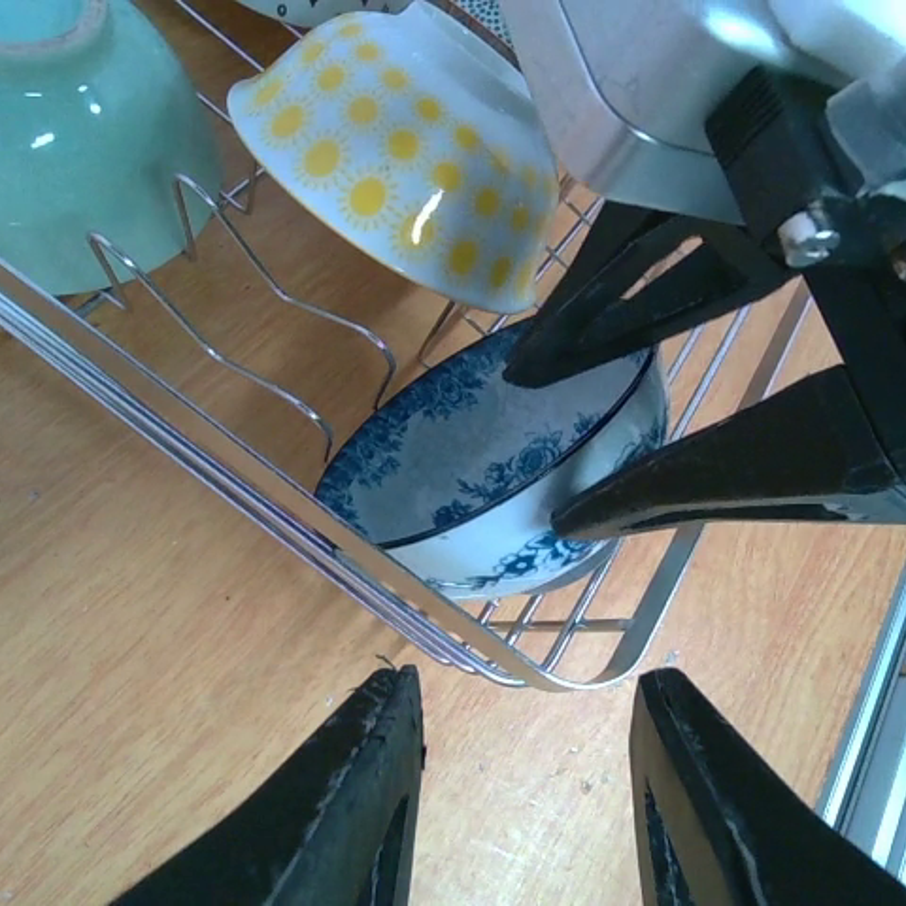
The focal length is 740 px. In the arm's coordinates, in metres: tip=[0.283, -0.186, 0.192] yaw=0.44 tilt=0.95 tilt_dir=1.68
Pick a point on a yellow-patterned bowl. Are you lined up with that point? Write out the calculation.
Yellow-patterned bowl: pixel (406, 151)
Where the gripper would land, going straight down: (296, 749)
Gap right in the image ≈ -0.010 m, after correcting for the viewing angle (in raw pixels, the point is right of the landing spot)
Gap up in the image ≈ 0.152 m
Image right, in the arm's axes = (cos(yaw), sin(yaw)) = (cos(0.44), sin(0.44)) = (0.905, 0.426)
Image up, in the arm's axes = (-sin(yaw), cos(yaw)) = (-0.426, 0.905)
Move = gap right × image right + gap up × image up = -0.010 × (0.905, 0.426) + 0.152 × (-0.426, 0.905) = (-0.074, 0.133) m
Goal = tip + move = (0.283, -0.186) + (-0.074, 0.133) = (0.209, -0.053) m
Length of the move = √((-0.074)² + 0.133²) = 0.152 m
Lined up (within 0.02 m)? 0.152 ≥ 0.02, so no
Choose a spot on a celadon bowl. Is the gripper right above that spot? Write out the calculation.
Celadon bowl: pixel (38, 114)
Where the gripper would land, going straight down: (296, 749)
Gap right in the image ≈ -0.105 m
Gap up in the image ≈ 0.157 m
Image right, in the arm's axes = (cos(yaw), sin(yaw)) = (cos(0.44), sin(0.44)) = (0.905, 0.426)
Image up, in the arm's axes = (-sin(yaw), cos(yaw)) = (-0.426, 0.905)
Move = gap right × image right + gap up × image up = -0.105 × (0.905, 0.426) + 0.157 × (-0.426, 0.905) = (-0.162, 0.097) m
Goal = tip + move = (0.283, -0.186) + (-0.162, 0.097) = (0.121, -0.089) m
Length of the move = √((-0.162)² + 0.097²) = 0.189 m
Lined up (within 0.02 m)? 0.189 ≥ 0.02, so no
